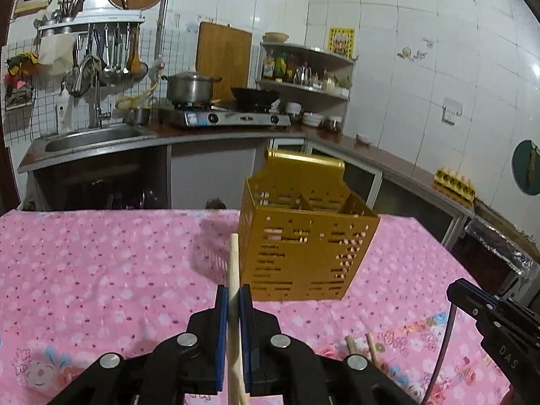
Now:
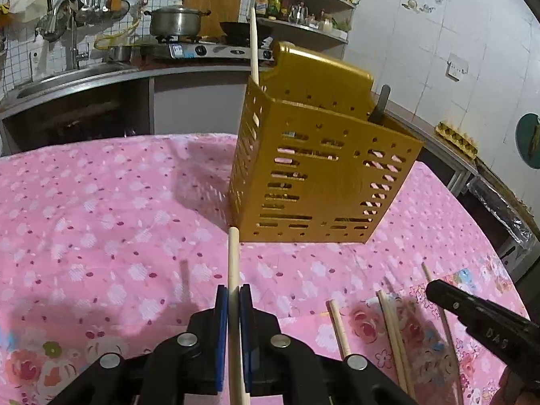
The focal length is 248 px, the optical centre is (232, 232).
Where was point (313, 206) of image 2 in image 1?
[292, 275]
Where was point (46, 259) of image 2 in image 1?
[93, 305]
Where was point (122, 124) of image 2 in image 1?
[141, 184]
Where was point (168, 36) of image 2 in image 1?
[183, 102]
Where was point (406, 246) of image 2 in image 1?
[379, 299]
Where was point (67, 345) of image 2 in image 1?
hidden
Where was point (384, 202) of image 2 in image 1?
[350, 267]
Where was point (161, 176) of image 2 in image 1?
[181, 248]
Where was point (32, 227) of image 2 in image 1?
[79, 280]
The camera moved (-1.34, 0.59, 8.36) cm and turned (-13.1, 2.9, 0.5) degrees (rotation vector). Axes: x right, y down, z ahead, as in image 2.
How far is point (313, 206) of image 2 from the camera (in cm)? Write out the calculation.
In image 1: (292, 275)
Lens distortion: small
Without the rotation = (292, 275) rotated by (13.1, -2.9, -0.5) degrees = (278, 217)
Disparity in x = 278 - 313 = -35 px
Pixels from centre = 278 - 232 = 46 px
Depth = (focal length · move right - pixels from centre · move ahead) / disparity = (248 · (-1.34) - 46 · 8.36) / (-35) = (-332.32 - 384.56) / (-35) = -716.88 / (-35) = 20.5 cm
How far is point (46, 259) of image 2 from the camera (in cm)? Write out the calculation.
In image 1: (93, 305)
Lens distortion: too large to triangulate
Estimated depth ≈ 17.0 cm
